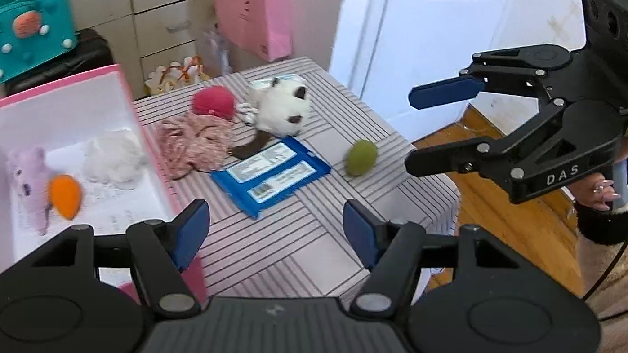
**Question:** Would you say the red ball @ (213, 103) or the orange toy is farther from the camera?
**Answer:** The red ball, it's more distant.

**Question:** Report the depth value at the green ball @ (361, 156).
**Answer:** Its depth is about 16.7 inches.

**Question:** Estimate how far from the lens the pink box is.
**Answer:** About 14.2 inches.

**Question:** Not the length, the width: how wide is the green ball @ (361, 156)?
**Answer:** About 1.5 inches.

